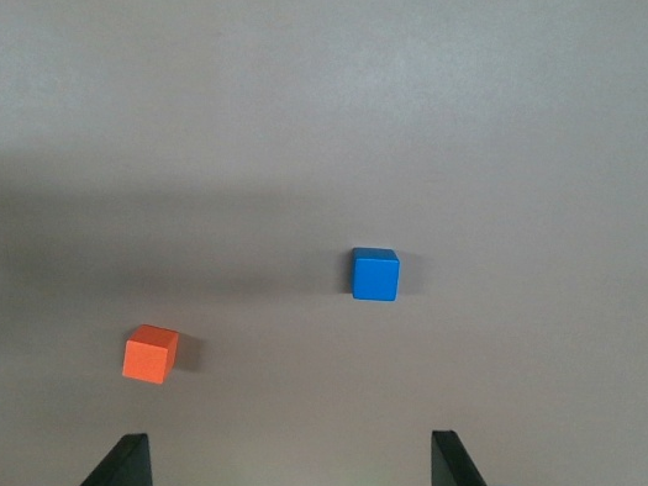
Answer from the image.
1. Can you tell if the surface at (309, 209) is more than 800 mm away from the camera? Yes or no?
No.
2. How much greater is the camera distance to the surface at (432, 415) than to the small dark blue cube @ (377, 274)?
Around 98 mm deeper.
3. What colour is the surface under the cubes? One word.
Grey
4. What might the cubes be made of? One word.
Wood
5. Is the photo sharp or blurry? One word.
Sharp
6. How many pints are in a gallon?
Eight pints
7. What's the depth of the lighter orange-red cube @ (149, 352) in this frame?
I'd estimate 560 mm.
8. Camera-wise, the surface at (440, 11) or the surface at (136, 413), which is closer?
The surface at (440, 11) is in front.
